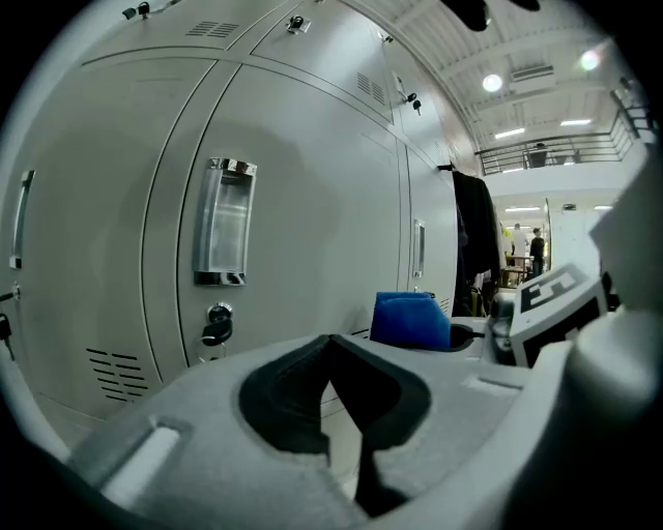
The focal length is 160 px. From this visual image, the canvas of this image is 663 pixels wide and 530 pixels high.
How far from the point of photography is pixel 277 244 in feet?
0.437

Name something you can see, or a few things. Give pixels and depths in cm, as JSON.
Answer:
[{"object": "black garment", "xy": [476, 238], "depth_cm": 80.4}]

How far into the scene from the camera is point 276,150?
4.94 inches

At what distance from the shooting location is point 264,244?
0.418ft

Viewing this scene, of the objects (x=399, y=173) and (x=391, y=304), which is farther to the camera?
(x=399, y=173)

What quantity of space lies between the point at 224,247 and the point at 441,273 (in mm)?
410

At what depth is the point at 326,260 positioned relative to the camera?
0.161 m

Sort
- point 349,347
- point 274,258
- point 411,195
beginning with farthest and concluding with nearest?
point 411,195 → point 274,258 → point 349,347

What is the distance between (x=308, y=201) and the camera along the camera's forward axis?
146 millimetres

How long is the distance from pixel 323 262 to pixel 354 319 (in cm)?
8.3

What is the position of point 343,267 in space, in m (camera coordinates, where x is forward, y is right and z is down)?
(0.172, 0.013, 0.005)

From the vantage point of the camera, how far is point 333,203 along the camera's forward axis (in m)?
0.162

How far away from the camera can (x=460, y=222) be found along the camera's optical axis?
71.8cm

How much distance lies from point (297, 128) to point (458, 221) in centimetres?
95.4

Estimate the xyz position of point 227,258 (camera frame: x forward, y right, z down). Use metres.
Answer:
(0.112, -0.084, -0.004)

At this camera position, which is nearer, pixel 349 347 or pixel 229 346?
pixel 349 347

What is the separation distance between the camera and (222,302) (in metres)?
0.110

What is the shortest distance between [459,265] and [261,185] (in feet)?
3.264
